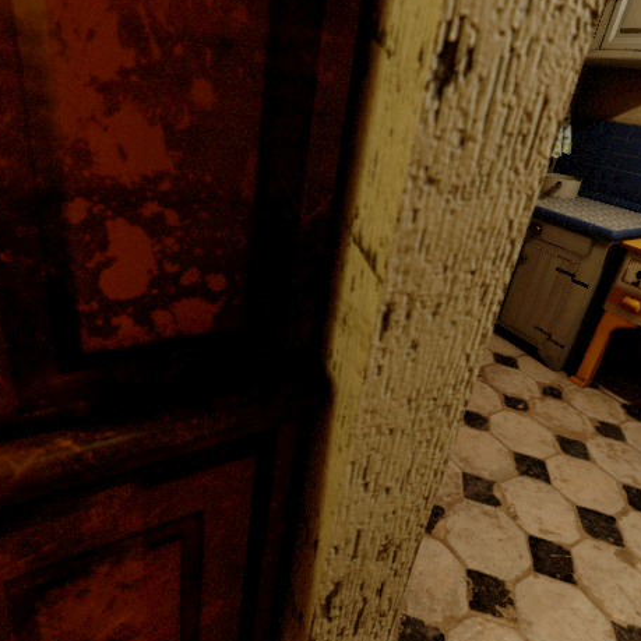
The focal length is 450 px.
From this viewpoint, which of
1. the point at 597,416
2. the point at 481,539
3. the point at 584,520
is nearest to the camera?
the point at 481,539

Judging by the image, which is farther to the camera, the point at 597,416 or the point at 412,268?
the point at 597,416

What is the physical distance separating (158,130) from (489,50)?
322 mm

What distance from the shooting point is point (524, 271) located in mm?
2573

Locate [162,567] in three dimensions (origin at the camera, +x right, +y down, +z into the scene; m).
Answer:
(-0.23, 0.35, 0.67)

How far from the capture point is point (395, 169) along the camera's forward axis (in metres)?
0.45

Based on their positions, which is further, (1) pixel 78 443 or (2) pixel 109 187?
(1) pixel 78 443

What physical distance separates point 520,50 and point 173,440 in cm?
55

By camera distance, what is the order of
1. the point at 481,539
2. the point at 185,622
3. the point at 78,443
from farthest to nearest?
the point at 481,539 > the point at 185,622 > the point at 78,443

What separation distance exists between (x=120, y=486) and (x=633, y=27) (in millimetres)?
2733

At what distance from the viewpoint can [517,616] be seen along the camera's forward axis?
1407mm

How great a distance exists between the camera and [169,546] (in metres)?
0.66

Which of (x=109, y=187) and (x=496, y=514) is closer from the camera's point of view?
(x=109, y=187)

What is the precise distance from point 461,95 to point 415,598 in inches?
55.3

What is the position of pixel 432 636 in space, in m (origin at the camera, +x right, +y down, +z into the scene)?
(0.29, 0.83, 1.32)

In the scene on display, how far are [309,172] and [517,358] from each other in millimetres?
2445

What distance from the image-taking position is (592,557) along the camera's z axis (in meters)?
1.61

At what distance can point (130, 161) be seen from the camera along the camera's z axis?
380 mm

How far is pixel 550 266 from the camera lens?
8.00 ft

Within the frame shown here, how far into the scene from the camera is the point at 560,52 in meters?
0.46

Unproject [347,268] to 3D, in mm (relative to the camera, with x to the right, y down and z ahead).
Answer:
(31, -66, 549)

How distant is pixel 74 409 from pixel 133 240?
201 mm

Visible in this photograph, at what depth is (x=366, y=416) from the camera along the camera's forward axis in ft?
1.98
